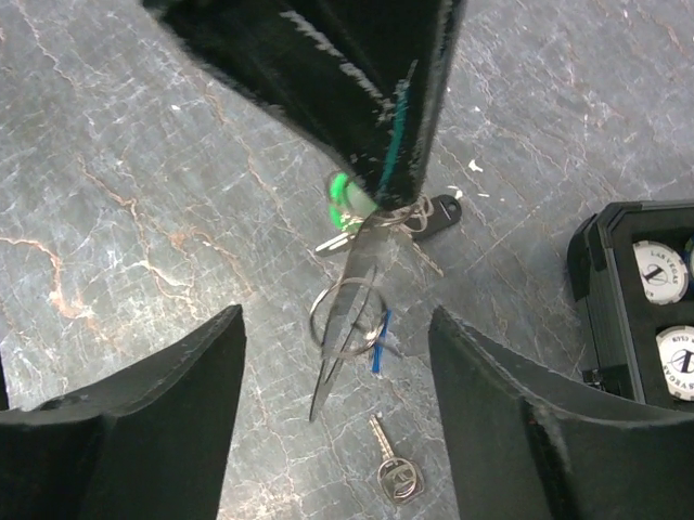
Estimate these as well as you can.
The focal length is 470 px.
distant one of pixel x=376, y=166, pixel x=304, y=244:
pixel x=304, y=244
camera depth of pixel x=269, y=103 (mm):
109
which farther pixel x=449, y=39 vs pixel x=680, y=148:
pixel x=680, y=148
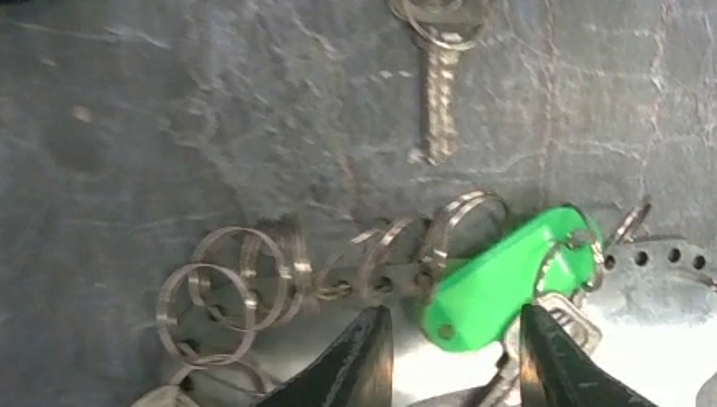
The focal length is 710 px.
camera depth of pixel x=348, y=122 (mm):
170
